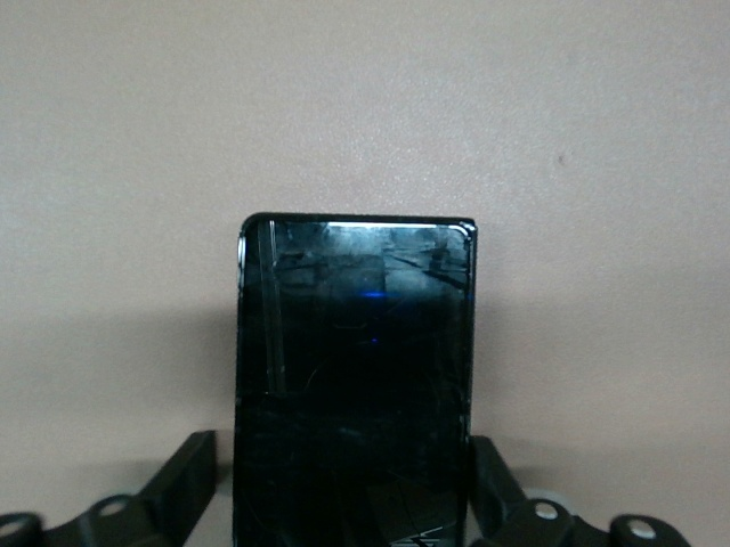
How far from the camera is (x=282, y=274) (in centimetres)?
12.5

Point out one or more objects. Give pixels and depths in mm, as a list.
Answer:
- slab (354, 341): 125 mm

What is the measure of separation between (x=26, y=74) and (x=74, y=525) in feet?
0.430

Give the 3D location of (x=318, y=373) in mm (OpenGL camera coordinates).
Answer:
(-14, -27, -125)

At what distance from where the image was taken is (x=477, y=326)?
0.138m

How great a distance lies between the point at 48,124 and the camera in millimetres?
137

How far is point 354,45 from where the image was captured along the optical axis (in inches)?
5.29

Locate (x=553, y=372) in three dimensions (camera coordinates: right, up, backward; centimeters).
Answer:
(5.8, -2.9, -13.8)

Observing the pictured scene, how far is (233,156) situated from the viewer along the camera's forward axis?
136 millimetres

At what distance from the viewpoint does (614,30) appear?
133 millimetres

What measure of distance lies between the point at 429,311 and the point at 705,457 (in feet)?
0.330

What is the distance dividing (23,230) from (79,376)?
49 millimetres

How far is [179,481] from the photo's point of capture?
12.4 cm

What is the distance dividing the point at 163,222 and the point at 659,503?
17.9cm

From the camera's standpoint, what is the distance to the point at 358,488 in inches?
4.95
